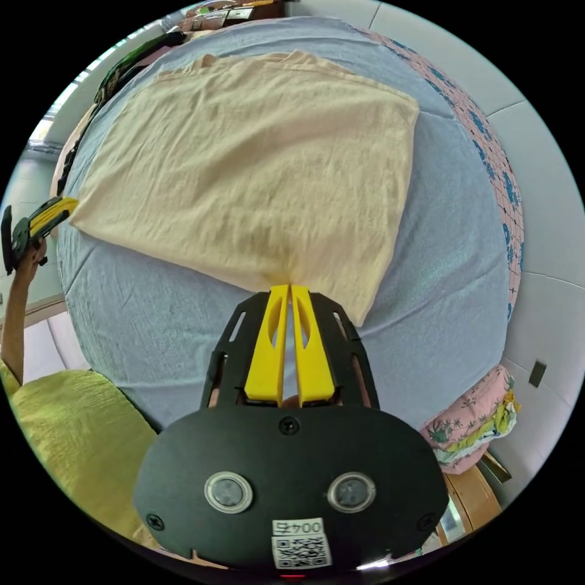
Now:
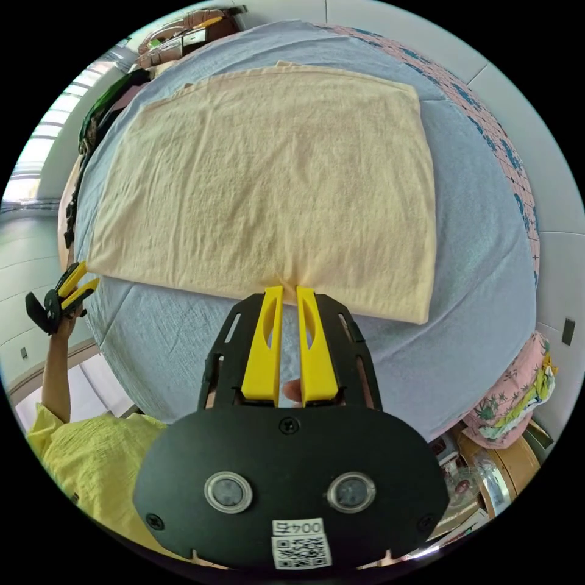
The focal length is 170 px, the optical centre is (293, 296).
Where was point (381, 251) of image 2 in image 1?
[335, 234]
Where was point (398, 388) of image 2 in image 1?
hidden
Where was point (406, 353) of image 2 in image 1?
hidden
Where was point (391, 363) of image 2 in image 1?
hidden
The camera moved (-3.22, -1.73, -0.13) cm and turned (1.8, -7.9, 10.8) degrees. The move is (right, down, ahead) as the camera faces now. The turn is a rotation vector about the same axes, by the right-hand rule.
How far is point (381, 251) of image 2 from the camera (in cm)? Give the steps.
Same point in image 1: (335, 234)
Lens distortion: too large to triangulate
Depth ≈ 13.6 cm
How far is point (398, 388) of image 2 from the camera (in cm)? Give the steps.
Same point in image 1: hidden, so can't triangulate
Depth ≈ 17.9 cm
